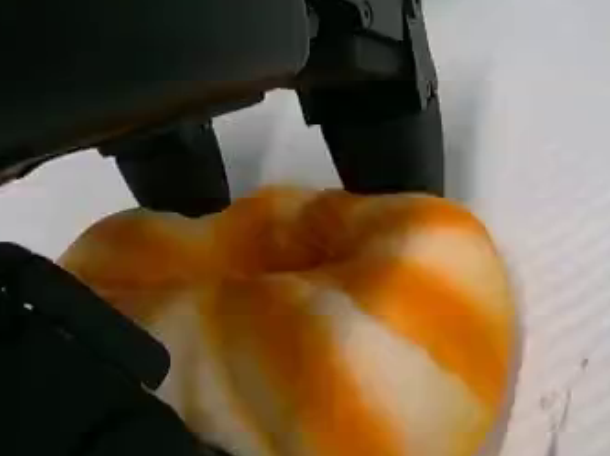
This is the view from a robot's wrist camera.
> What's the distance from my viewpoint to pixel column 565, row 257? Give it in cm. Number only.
15.4
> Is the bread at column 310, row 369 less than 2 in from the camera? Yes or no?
no
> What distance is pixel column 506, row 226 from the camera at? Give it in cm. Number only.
16.3
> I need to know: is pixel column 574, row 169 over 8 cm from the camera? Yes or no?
yes
